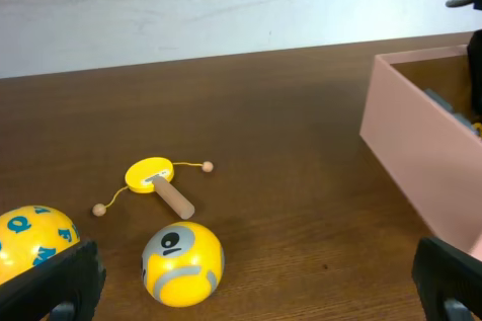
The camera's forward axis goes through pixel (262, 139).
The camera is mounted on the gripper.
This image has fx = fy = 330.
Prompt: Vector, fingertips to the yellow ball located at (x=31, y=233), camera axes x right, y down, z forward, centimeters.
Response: (-15.7, 3.1, 12.8)

